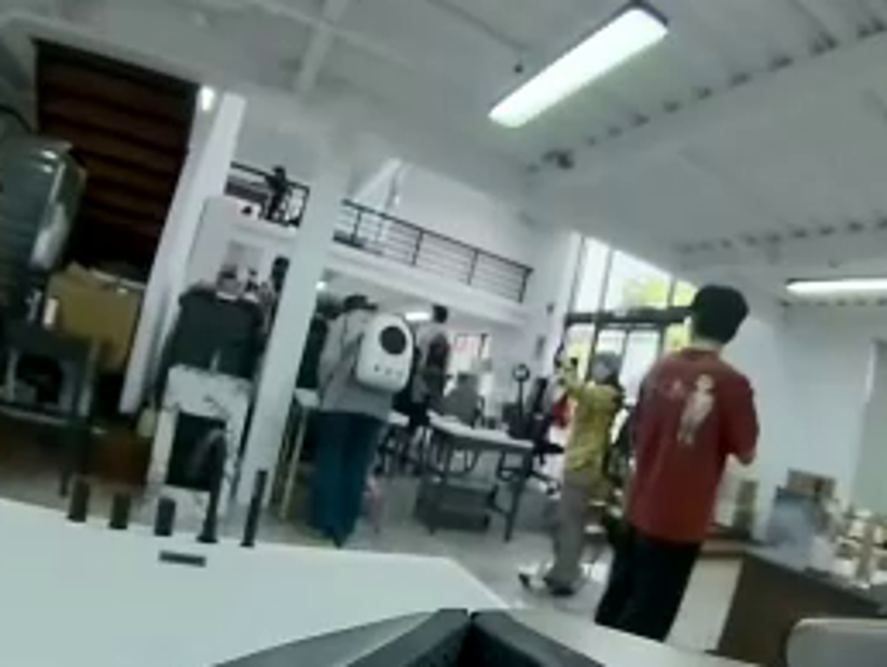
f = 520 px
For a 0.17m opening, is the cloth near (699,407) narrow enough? no
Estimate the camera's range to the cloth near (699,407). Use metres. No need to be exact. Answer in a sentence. The camera is separated from the cloth near (699,407) by 1.6m.
